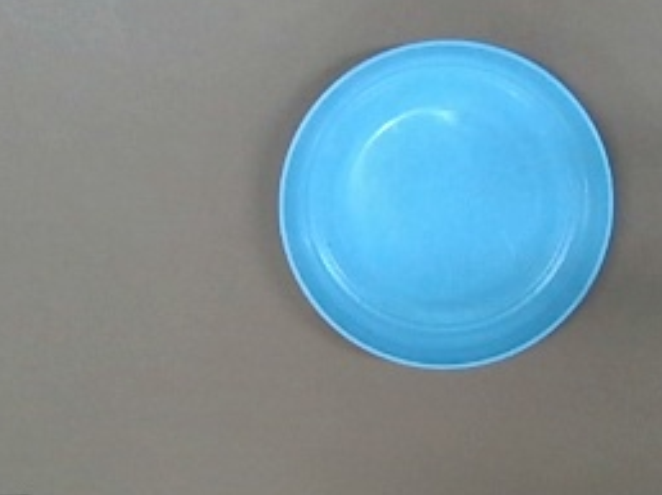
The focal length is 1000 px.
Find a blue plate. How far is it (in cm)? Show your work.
Location: (447, 198)
Endpoints: (280, 205), (611, 205)
Span in the image = 611 - 280 = 331 px
True span ≈ 20.1 cm
Depth = focal length * true span / span in the image = 1000 * 20.1 / 331 = 60.7 cm
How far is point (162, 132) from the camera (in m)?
0.608
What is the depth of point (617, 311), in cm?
63.2
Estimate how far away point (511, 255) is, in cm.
61.9
